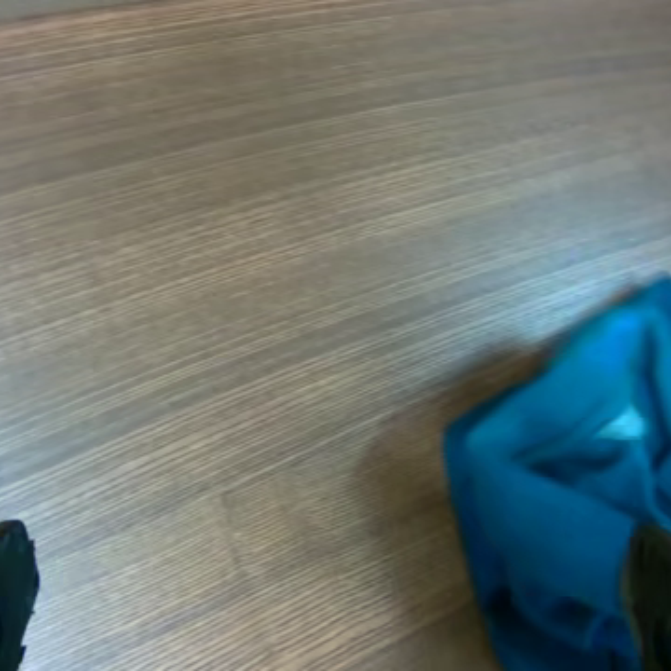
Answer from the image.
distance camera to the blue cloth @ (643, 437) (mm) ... 362
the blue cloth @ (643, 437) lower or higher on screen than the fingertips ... higher
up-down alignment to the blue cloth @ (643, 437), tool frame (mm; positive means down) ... 142
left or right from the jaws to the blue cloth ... right
